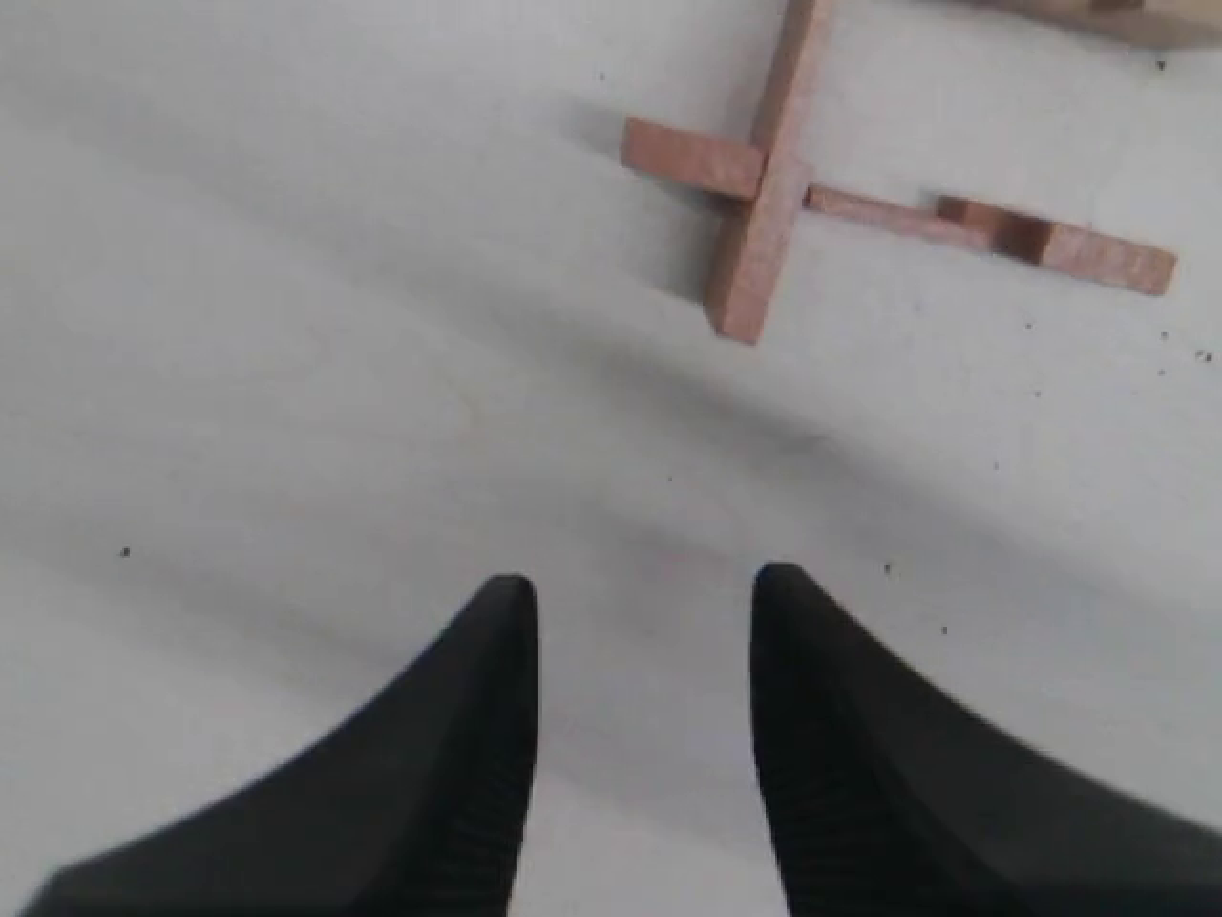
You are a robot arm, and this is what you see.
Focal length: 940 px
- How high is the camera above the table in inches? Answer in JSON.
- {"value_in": 6}
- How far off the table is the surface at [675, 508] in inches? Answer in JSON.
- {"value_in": 0}
